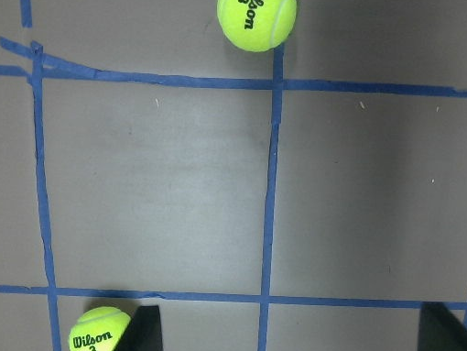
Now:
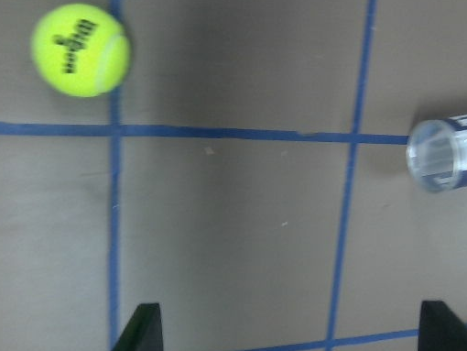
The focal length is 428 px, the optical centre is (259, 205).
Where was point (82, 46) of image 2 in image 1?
[261, 3]
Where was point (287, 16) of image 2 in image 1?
out of view
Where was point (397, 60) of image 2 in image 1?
out of view
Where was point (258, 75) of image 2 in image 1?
[417, 28]
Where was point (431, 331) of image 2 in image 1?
on the gripper
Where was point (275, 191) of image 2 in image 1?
[425, 147]
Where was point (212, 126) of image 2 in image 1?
[367, 81]
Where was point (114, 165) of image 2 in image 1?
[275, 116]
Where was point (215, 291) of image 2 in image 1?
[358, 241]
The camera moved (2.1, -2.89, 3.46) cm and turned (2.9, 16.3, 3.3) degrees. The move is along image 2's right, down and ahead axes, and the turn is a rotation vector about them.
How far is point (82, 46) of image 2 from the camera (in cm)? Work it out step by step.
In image 1: (261, 3)
Lens distortion: small
Without the rotation = (261, 3) rotated by (-2.9, -16.3, -3.3) degrees = (126, 25)
Disparity in x = 126 - 82 = 44 px
Pixels from centre = 126 - 259 = -133 px
Depth = (focal length * move right - pixels from centre * move ahead) / disparity = (428 * 2.1 - (-133) * 3.46) / 44 = (898.8 - (-460.18)) / 44 = 1358.98 / 44 = 30.9 cm
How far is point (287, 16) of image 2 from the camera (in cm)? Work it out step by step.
In image 1: out of view, so can't triangulate
Depth ~ 40.1 cm
